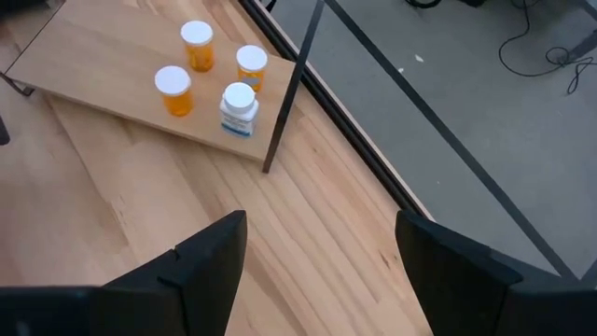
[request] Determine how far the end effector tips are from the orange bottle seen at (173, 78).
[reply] 14.7 inches.
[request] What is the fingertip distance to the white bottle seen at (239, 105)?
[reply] 12.3 inches.
